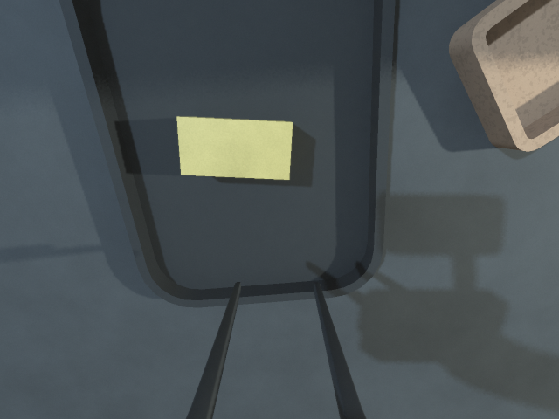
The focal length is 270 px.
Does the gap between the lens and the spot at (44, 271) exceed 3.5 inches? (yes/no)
Yes
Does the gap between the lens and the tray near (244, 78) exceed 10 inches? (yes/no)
No
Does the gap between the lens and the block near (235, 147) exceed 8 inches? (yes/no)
No
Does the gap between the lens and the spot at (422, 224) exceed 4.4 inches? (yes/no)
Yes
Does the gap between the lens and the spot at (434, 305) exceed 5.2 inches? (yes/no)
Yes
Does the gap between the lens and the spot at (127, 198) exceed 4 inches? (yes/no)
Yes
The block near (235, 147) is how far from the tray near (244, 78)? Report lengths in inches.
1.8 inches
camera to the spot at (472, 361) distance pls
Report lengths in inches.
9.1 inches
